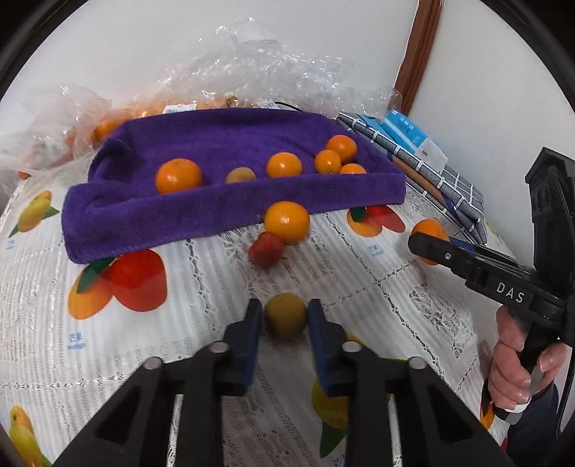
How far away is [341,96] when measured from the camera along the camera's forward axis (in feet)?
1.413

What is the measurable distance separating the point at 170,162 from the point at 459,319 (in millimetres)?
293

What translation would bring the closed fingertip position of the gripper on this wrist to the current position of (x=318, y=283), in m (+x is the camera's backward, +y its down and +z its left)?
(-0.022, -0.011, -0.024)

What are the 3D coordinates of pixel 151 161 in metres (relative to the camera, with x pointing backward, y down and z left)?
(-0.203, -0.100, 0.149)

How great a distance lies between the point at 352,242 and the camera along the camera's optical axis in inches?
7.49

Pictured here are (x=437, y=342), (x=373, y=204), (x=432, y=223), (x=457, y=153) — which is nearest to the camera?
(x=437, y=342)

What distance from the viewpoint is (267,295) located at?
0.456 ft

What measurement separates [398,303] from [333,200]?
108 mm

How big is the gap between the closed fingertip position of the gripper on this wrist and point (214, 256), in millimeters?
60

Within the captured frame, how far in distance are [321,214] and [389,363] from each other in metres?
0.154

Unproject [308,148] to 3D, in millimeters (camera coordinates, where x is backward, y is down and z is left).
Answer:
(-289, -143, -35)

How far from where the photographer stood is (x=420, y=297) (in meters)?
0.163

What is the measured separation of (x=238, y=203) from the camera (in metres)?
0.152

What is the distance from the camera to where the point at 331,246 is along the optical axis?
0.181 metres

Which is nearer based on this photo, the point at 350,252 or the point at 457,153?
the point at 350,252

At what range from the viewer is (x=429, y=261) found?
16.3cm

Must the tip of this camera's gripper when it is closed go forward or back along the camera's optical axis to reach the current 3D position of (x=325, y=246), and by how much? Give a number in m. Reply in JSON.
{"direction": "forward", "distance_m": 0.049}

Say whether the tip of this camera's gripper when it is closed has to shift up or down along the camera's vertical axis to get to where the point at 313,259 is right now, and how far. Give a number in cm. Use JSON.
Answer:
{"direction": "up", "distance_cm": 2.7}

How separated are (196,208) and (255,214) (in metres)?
0.045

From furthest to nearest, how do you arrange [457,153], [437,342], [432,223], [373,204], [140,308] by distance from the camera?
[457,153]
[373,204]
[432,223]
[437,342]
[140,308]

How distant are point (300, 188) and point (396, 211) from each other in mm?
145

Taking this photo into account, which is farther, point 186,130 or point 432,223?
point 186,130

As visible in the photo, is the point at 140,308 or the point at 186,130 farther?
the point at 186,130

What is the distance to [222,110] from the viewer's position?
0.267 meters

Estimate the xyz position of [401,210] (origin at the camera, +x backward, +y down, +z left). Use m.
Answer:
(-0.249, -0.049, -0.148)

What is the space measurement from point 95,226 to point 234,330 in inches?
4.49

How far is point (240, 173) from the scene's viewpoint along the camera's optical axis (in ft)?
0.567
